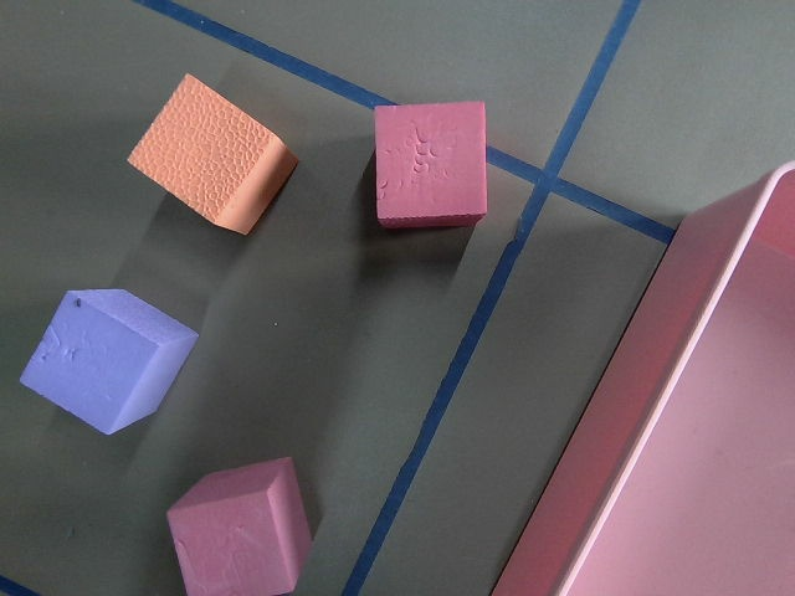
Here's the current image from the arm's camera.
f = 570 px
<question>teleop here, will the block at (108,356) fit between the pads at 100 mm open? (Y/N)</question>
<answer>Y</answer>
